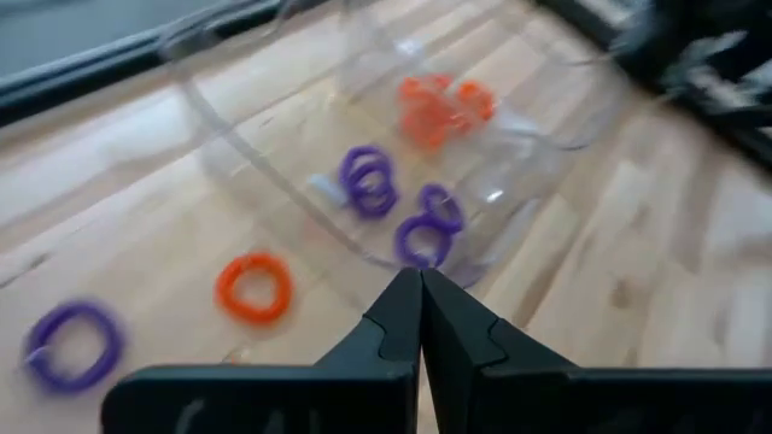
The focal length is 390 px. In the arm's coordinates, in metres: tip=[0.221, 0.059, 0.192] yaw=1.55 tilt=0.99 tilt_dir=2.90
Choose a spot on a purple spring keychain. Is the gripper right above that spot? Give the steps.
Purple spring keychain: pixel (85, 309)
Where the gripper would land: (311, 408)
Offset right in the image ~ -0.158 m
Offset up in the image ~ 0.052 m
Image right, in the arm's axes = (cos(yaw), sin(yaw)) = (cos(1.55), sin(1.55)) = (0.021, 1.000)
Image up, in the arm's axes = (-sin(yaw), cos(yaw)) = (-1.000, 0.021)
Move = offset right * image right + offset up * image up = -0.158 * (0.021, 1.000) + 0.052 * (-1.000, 0.021) = (-0.055, -0.157) m
New position = tip + move = (0.221, 0.059) + (-0.055, -0.157) = (0.166, -0.098) m
Length of the move = sqrt((-0.055)**2 + (-0.157)**2) = 0.166 m
Lined up (within 0.02 m)? 0.166 >= 0.02, so no
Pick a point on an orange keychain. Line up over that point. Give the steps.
Orange keychain: pixel (256, 261)
Where the gripper would land: (311, 408)
Offset right in the image ~ -0.056 m
Offset up in the image ~ 0.102 m
Image right, in the arm's axes = (cos(yaw), sin(yaw)) = (cos(1.55), sin(1.55)) = (0.021, 1.000)
Image up, in the arm's axes = (-sin(yaw), cos(yaw)) = (-1.000, 0.021)
Move = offset right * image right + offset up * image up = -0.056 * (0.021, 1.000) + 0.102 * (-1.000, 0.021) = (-0.103, -0.054) m
New position = tip + move = (0.221, 0.059) + (-0.103, -0.054) = (0.118, 0.005) m
Length of the move = sqrt((-0.103)**2 + (-0.054)**2) = 0.116 m
Lined up already (within 0.02 m)? 0.116 >= 0.02, so no
